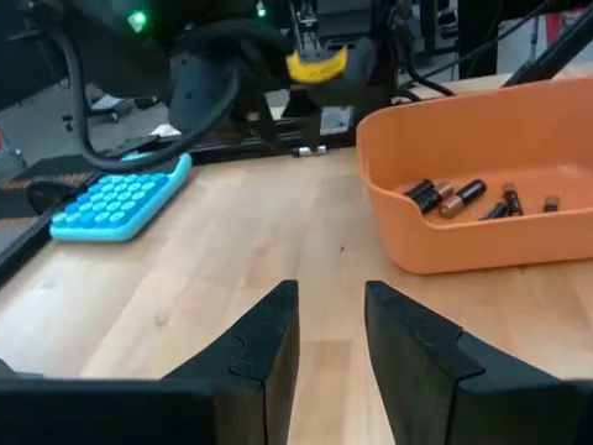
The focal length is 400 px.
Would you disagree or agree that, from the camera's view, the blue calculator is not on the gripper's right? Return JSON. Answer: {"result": "agree"}
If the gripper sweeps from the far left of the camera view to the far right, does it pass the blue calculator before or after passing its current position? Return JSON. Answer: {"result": "before"}
